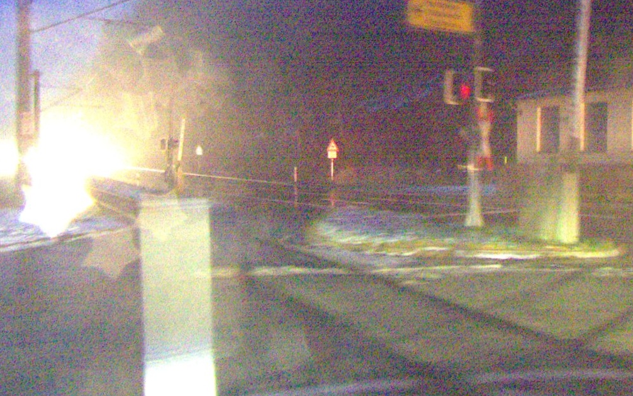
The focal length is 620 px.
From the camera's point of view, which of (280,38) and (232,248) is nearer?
(232,248)

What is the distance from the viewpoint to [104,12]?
1895cm

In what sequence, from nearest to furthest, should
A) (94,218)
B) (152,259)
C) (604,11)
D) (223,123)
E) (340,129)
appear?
(152,259)
(604,11)
(94,218)
(340,129)
(223,123)

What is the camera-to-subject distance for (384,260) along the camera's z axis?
8.85 m

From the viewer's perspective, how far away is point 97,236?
1172cm

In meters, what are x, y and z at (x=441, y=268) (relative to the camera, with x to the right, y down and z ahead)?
(1.68, 0.90, 8.33)

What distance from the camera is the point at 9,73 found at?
1779 centimetres

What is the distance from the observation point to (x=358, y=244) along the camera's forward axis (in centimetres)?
1040

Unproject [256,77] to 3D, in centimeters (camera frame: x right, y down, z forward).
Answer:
(-451, -875, 4646)

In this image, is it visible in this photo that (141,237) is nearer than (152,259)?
No

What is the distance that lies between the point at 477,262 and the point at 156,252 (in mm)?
4853

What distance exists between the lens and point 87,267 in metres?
8.53

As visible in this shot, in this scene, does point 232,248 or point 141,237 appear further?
point 141,237

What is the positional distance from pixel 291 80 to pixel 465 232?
42848mm

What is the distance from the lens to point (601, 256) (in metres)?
8.82

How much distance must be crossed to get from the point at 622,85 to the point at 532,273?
17.0 m

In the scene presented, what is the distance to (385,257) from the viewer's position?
30.0ft

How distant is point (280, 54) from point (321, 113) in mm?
5660

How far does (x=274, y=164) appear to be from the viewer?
5322cm

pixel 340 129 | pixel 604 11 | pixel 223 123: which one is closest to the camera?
pixel 604 11

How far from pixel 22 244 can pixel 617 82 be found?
20.0 metres

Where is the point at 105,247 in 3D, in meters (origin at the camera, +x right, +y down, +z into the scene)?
(-3.41, 0.75, 10.26)

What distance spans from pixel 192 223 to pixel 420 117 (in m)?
32.9
